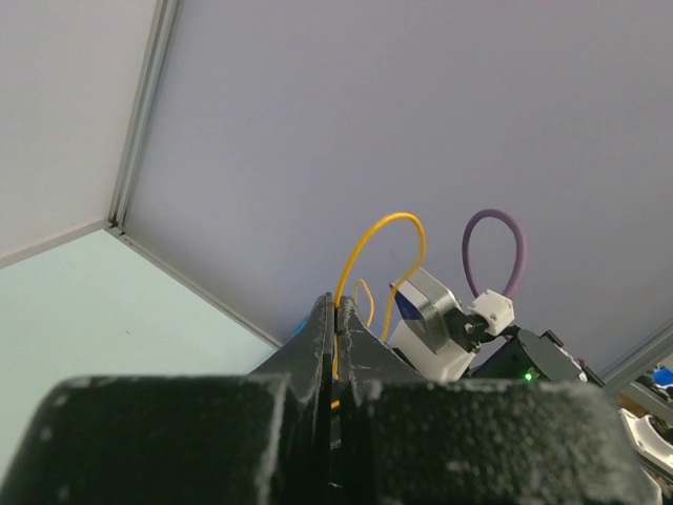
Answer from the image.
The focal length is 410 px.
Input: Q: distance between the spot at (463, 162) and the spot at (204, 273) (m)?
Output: 0.625 m.
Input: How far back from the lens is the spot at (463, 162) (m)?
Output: 0.697 m.
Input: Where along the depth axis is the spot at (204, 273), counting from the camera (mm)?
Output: 965 mm.
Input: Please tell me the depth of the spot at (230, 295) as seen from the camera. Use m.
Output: 0.966 m.
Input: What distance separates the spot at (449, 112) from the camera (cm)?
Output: 67.3 cm.
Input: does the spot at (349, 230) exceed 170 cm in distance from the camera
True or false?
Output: False.
